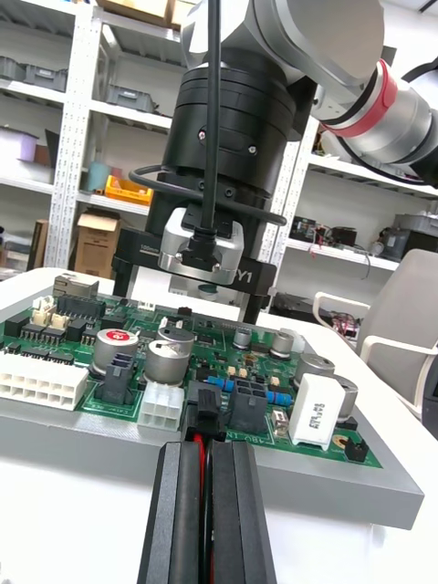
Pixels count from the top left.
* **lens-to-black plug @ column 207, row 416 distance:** 121 millimeters
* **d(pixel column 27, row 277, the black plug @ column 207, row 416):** 728 millimeters
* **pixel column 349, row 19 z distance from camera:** 239 millimeters
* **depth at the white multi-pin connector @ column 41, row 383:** 127 millimeters
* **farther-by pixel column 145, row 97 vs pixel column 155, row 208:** 1878 millimeters
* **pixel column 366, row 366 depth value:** 679 millimeters
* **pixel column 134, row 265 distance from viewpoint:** 270 millimeters
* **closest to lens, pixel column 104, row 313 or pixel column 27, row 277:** pixel column 104, row 313
